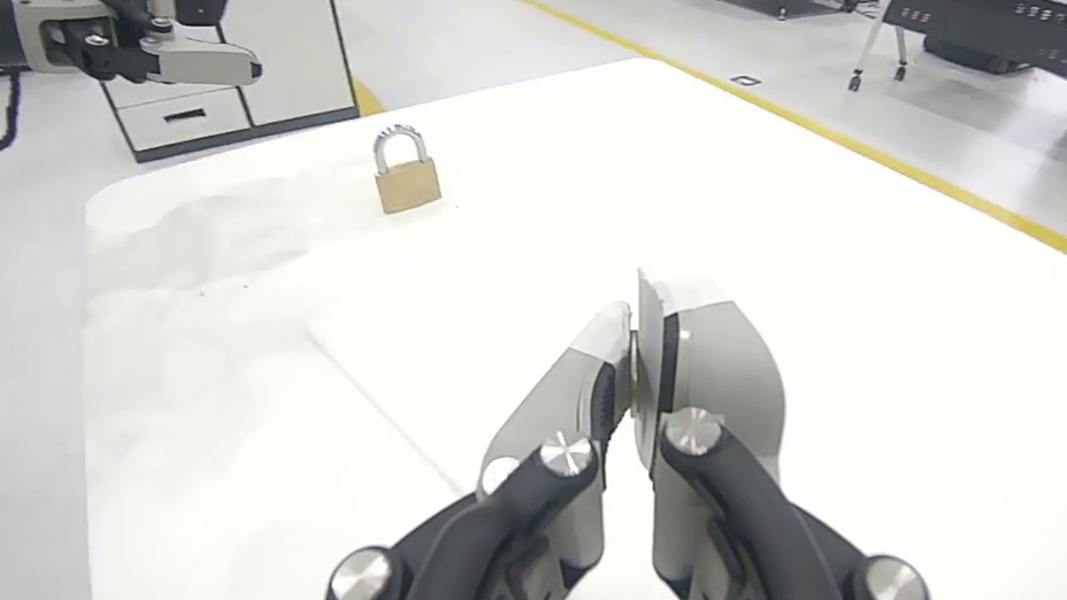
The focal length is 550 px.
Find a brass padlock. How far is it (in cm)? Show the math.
Position in the image: (411, 184)
Opposite edges: (378, 173), (431, 159)
Size in pixels = √((431 − 378)² + (173 − 159)²) = 55 px
Physical size ≈ 4.1 cm
Depth = focal length × physical size / size in pixels = 550 × 4.1 / 55 = 41.0 cm
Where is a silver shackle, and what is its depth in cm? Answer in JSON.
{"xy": [400, 129], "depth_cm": 42.6}
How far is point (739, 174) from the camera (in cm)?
48.1
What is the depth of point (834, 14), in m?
3.56
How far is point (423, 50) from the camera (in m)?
2.73
